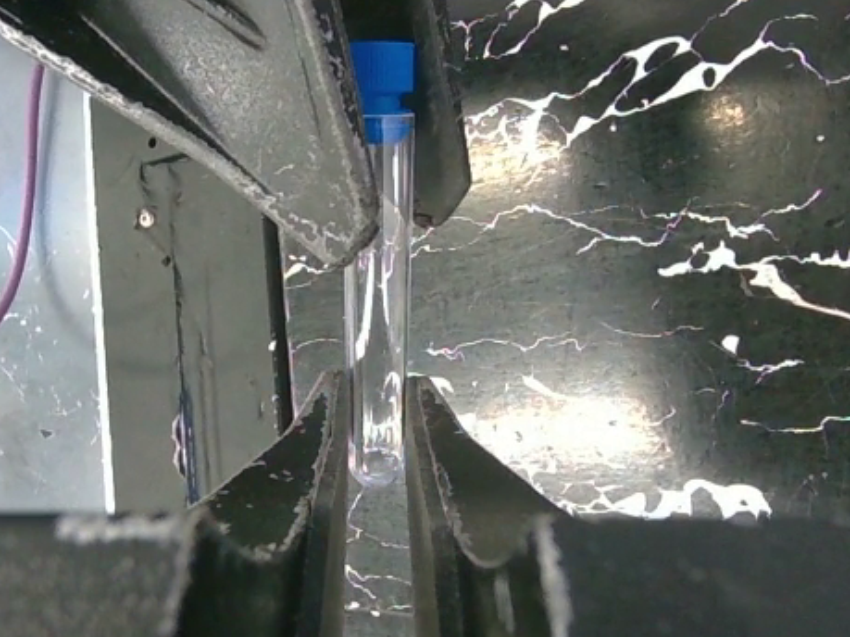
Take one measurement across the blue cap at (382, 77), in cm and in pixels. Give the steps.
Actual size ~ 1.2 cm
Opposite edges: (382, 41), (382, 113)
Size in the image = 113 - 41 = 72 px
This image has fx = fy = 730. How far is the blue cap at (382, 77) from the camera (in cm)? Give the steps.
Distance from the camera = focal length * actual size / size in the image = 730 * 1.2 / 72 = 12.2 cm
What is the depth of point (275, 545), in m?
0.07
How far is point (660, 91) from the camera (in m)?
0.27
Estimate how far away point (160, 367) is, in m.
0.39
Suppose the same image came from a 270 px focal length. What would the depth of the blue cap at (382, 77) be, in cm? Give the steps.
Distance from the camera = focal length * actual size / size in the image = 270 * 1.2 / 72 = 4.5 cm
